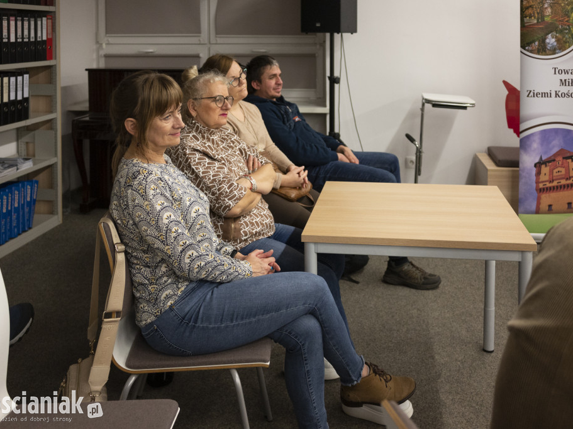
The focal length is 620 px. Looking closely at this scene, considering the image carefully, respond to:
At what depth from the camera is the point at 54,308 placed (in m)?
3.05

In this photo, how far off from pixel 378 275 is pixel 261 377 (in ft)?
5.17

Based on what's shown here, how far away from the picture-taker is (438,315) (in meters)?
2.96

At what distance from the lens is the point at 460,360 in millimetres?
2513

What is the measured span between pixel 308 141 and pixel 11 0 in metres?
2.12

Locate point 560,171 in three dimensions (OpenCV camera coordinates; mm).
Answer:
(1691, -268, 3792)

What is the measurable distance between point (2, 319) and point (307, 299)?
80 centimetres

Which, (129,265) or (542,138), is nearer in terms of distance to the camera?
(129,265)

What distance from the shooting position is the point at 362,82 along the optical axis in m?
4.95

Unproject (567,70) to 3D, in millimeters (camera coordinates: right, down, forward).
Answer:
(1684, -867, 3682)

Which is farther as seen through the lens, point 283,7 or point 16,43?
point 283,7

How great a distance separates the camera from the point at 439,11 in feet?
15.7

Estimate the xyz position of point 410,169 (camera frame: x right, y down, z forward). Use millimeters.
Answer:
(1027, -375, 5103)

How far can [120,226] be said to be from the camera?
167 centimetres

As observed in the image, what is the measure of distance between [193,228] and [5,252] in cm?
258

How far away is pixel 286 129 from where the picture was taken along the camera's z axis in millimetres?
3408

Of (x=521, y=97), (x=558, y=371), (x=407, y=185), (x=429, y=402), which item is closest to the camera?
(x=558, y=371)

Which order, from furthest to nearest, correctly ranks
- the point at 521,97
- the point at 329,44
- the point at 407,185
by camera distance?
1. the point at 329,44
2. the point at 521,97
3. the point at 407,185

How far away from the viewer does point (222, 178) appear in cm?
215

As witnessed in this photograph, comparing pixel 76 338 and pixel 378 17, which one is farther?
pixel 378 17

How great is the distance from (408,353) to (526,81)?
2.05 metres

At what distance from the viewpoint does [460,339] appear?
2700 millimetres

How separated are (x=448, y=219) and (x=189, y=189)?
91 centimetres
